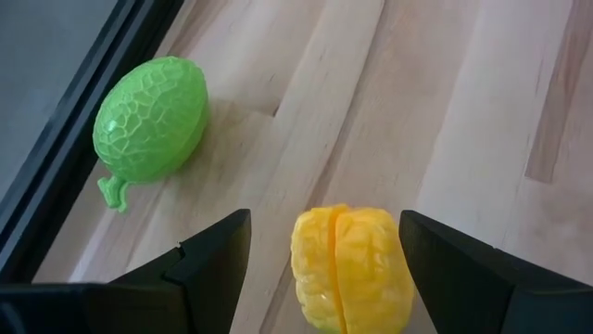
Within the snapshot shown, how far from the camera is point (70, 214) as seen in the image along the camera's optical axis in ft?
0.59

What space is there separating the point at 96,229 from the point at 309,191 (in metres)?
0.13

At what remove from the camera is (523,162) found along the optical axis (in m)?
0.15

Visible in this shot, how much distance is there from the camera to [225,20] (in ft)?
0.65

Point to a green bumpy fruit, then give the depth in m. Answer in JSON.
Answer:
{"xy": [148, 121], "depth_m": 0.136}

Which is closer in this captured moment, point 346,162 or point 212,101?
point 346,162

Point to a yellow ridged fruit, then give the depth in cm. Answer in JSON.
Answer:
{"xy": [352, 269], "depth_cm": 11.1}

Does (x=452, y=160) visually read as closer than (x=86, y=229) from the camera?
Yes

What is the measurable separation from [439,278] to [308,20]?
166 millimetres

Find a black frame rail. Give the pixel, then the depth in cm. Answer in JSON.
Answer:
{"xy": [83, 139], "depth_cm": 17.4}

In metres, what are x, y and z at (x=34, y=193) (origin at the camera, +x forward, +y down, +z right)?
(0.166, 0.013, -0.148)

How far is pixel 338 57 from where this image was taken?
17.8 centimetres

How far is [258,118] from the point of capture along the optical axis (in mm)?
177

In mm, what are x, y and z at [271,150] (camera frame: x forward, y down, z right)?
(171, -11, -15)

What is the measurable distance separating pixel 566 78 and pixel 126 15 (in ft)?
0.84

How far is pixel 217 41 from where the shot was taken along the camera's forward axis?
7.66 inches

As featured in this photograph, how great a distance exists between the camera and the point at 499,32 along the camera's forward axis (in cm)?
16.7

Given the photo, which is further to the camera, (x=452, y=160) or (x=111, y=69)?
(x=111, y=69)

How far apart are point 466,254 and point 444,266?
0.01 metres

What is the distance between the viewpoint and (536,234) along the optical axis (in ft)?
0.46
